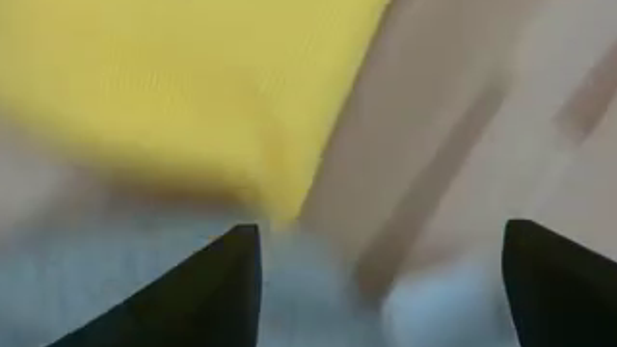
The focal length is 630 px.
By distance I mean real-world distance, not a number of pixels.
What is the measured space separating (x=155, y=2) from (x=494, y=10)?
0.402 ft

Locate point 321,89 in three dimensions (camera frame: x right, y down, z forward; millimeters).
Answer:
(4, -29, 213)

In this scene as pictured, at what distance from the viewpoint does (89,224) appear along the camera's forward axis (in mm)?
189

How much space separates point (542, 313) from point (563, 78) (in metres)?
0.167

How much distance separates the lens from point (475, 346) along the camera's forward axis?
18.8cm

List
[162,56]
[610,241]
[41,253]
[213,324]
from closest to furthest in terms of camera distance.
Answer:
[213,324], [41,253], [162,56], [610,241]

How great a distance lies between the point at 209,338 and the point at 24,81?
0.152m

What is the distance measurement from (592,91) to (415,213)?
0.283 feet

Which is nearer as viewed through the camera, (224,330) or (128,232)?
(224,330)

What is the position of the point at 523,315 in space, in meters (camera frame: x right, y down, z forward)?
(0.032, 0.021, 0.094)

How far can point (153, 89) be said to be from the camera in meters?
0.202

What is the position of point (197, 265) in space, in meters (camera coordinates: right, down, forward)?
(-0.015, 0.013, 0.087)

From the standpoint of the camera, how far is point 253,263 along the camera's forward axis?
0.299 feet

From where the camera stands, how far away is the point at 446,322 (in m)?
0.191

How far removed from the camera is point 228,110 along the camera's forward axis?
206 mm

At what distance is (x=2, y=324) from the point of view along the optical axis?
0.178 m

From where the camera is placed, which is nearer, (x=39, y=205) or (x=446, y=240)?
(x=39, y=205)

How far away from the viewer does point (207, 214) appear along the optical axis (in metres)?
0.199

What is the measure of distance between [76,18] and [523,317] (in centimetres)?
16.6

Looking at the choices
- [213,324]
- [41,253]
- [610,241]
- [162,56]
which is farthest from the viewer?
[610,241]

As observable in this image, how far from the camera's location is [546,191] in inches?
8.92

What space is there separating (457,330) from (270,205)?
0.070 metres

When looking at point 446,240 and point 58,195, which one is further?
point 446,240
